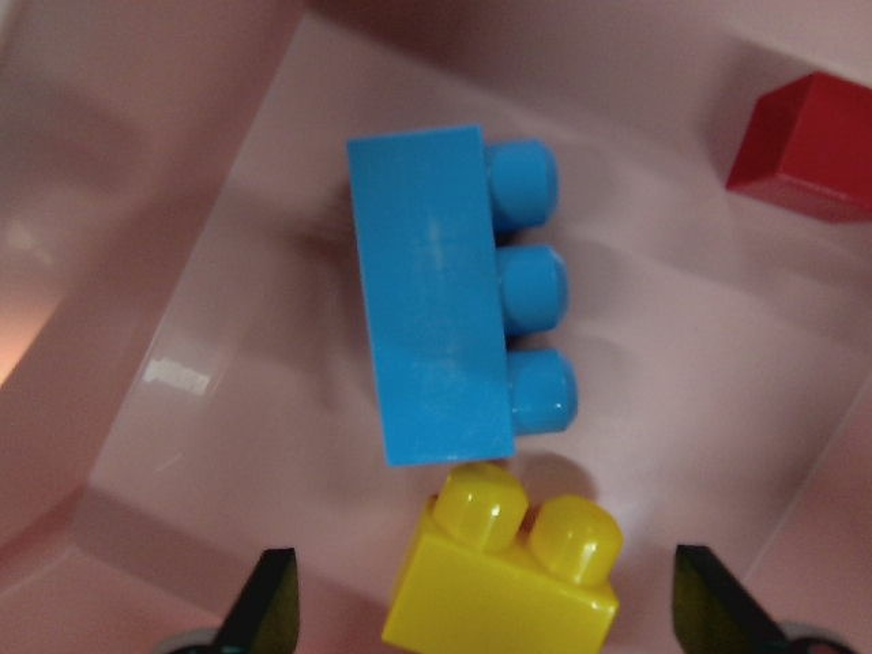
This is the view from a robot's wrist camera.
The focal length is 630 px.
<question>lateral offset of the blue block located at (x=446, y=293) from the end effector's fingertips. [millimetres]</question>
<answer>10 mm left</answer>
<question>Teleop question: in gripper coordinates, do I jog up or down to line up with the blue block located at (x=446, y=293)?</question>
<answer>up</answer>
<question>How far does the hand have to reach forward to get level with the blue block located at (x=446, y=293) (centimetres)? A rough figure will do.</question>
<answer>4 cm</answer>
